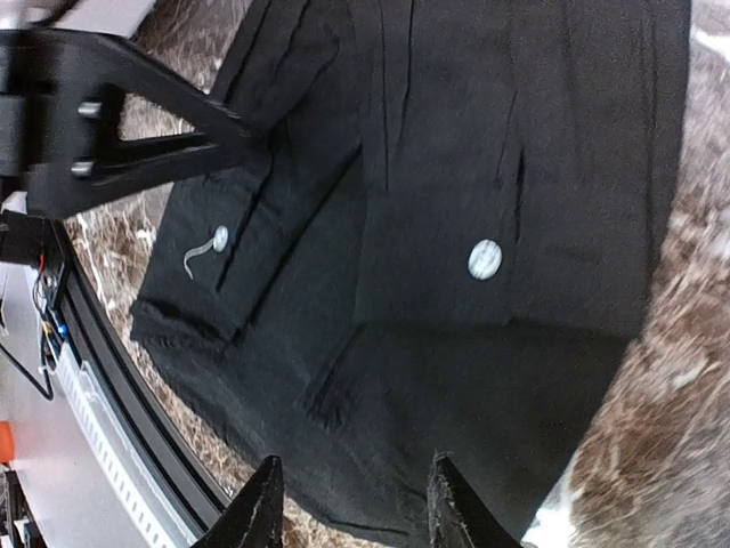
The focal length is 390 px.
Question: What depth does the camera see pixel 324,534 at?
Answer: The depth is 166 mm.

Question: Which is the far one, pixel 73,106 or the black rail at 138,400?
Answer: Probably the black rail at 138,400.

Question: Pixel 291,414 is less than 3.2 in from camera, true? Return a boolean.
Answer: false

